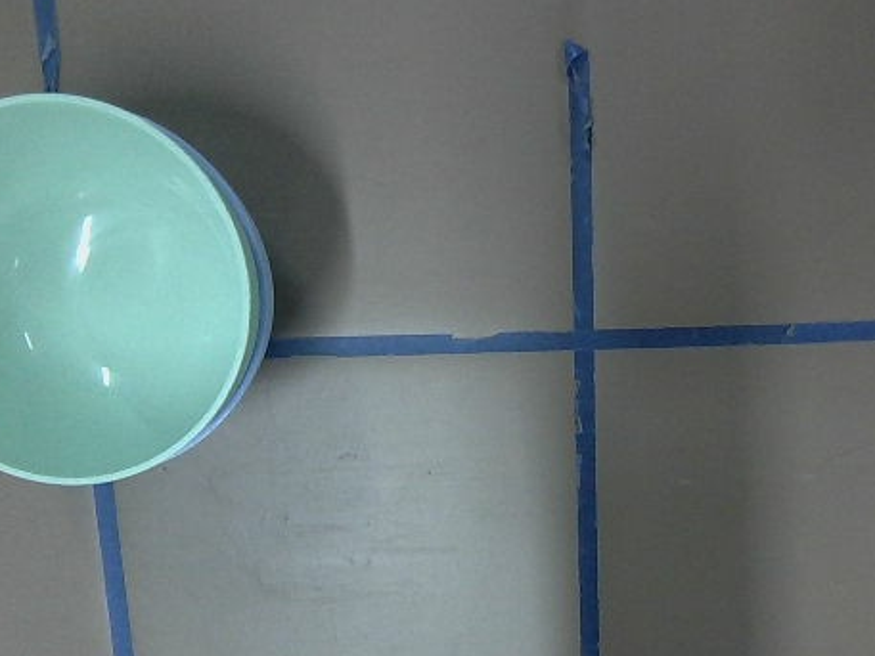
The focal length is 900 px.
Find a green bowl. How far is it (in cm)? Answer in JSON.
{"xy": [81, 285], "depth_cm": 44.1}
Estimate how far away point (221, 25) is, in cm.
42.9
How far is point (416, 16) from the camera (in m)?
0.433
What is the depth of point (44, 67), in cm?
43.2
